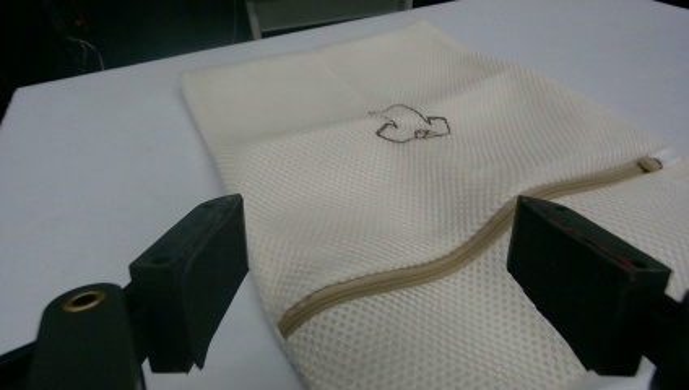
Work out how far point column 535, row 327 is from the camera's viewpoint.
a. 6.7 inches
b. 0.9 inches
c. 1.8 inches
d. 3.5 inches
a
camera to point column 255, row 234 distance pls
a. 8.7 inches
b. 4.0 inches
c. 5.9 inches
a
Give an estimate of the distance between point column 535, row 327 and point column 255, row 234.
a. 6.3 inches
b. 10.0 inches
a
